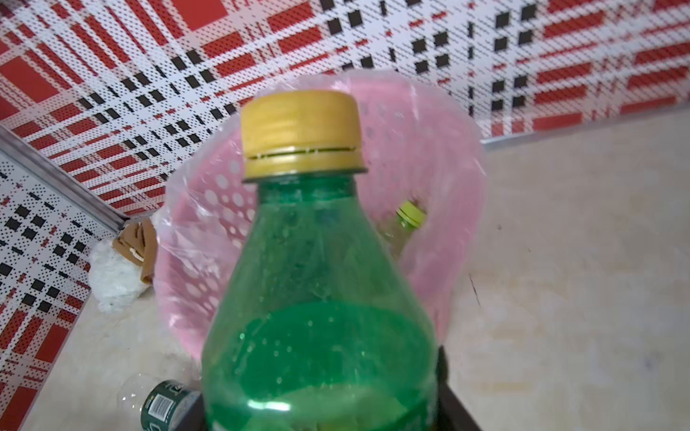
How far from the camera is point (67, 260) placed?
687 mm

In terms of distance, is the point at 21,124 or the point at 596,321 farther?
the point at 21,124

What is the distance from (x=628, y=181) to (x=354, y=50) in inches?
16.08

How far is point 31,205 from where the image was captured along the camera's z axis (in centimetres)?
62.7

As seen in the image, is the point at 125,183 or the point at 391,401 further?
the point at 125,183

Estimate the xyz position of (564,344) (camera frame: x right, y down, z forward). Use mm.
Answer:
(239, 132, 376)

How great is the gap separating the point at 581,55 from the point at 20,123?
97.7cm

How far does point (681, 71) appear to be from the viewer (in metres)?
0.489

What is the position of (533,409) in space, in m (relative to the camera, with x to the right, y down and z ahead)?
(0.193, 0.187, 0.352)

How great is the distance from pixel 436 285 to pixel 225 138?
0.249 m

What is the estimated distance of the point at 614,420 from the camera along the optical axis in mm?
333

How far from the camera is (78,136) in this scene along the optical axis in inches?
23.16

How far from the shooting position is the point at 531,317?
0.399 m

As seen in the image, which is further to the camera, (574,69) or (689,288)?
(574,69)

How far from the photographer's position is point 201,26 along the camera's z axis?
0.437 m

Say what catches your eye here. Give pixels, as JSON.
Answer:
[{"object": "green bottle", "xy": [319, 346]}]

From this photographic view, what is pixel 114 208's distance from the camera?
76.9 cm

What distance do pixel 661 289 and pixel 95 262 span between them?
2.718 ft
